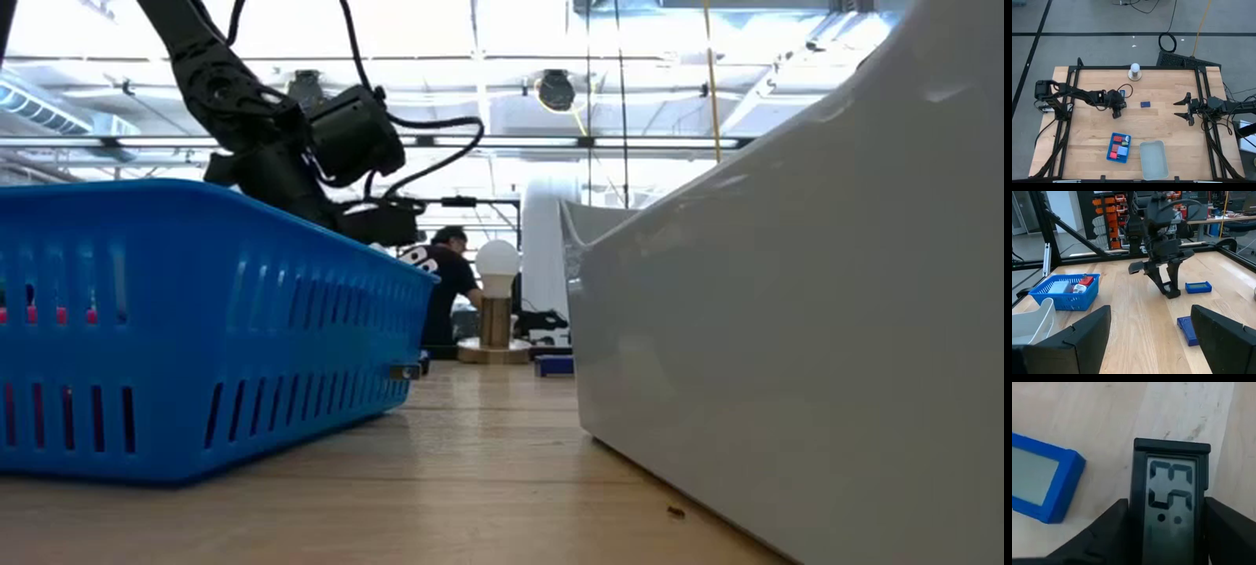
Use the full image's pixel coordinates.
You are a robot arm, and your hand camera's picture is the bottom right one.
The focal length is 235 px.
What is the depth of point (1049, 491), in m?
0.100
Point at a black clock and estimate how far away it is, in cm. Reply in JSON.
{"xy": [1170, 513], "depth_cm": 9.4}
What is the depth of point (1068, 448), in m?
0.114
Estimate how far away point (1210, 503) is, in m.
0.094
